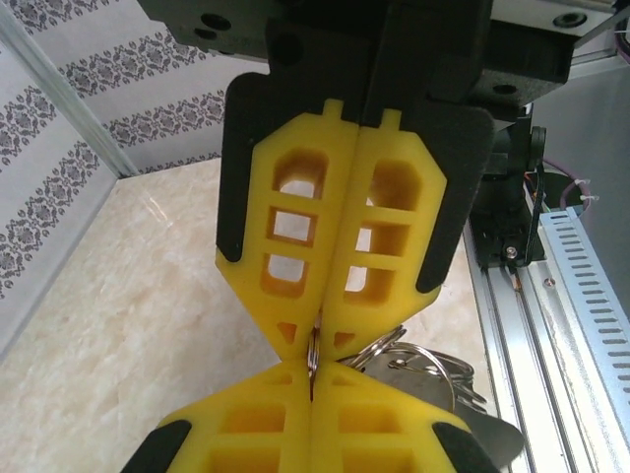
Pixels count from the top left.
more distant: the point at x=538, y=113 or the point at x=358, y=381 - the point at x=538, y=113
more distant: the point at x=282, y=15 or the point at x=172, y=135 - the point at x=172, y=135
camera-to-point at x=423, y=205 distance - 81 mm
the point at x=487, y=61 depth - 90 mm
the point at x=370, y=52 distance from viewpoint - 76 mm
